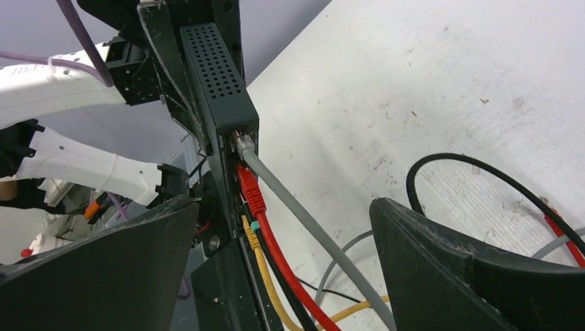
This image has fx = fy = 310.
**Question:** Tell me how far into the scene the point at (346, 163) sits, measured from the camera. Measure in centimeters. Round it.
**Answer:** It's about 51 centimeters away.

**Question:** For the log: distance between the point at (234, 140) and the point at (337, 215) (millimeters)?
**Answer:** Close to 336 millimeters.

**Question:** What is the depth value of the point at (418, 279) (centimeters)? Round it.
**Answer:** Looks like 10 centimeters.

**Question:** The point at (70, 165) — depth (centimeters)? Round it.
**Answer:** It's 46 centimeters away.

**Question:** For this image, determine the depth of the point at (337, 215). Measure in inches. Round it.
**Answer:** 19 inches or so.

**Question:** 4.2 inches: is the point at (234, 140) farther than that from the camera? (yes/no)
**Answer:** Yes.

